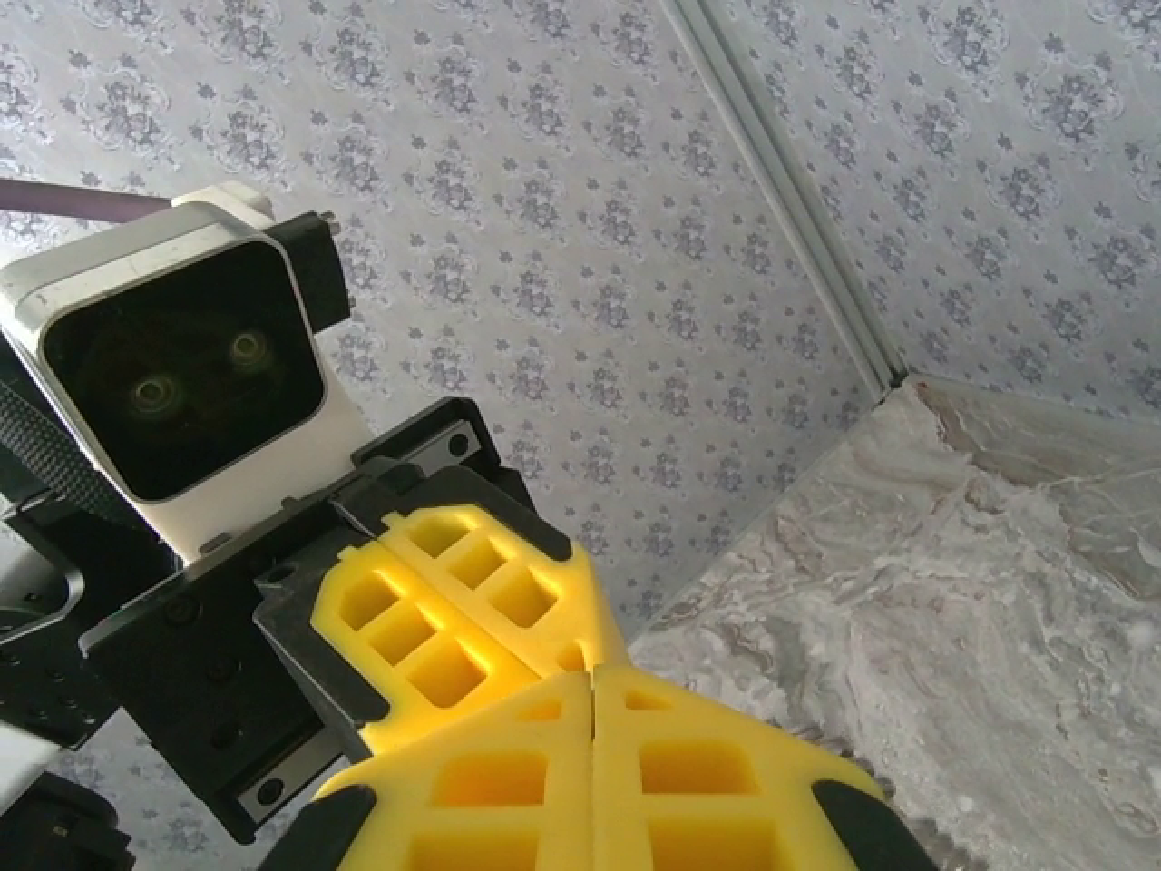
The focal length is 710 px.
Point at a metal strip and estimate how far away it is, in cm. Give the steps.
Location: (739, 95)
Edge pixels: (768, 200), (808, 179)
Size in the image = √((808 - 768)² + (200 - 179)²) = 45 px
Real size ≈ 4.6 cm
Depth = focal length × real size / size in the image = 710 × 4.6 / 45 = 72.6 cm
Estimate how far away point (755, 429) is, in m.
0.861
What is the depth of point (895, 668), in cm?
58.3
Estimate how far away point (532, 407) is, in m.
0.749
